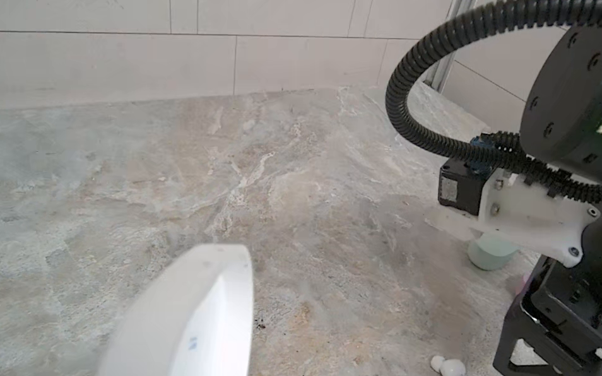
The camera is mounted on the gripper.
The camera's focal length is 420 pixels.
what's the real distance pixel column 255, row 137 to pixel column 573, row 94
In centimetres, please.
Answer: 41.3 cm
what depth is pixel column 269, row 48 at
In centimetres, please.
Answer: 70.9 cm
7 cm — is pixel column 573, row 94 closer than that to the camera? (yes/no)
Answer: no
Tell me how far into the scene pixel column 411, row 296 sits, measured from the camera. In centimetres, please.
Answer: 37.1 cm
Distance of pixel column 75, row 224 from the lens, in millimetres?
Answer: 371 mm
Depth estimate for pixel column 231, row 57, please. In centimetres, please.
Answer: 68.3 cm
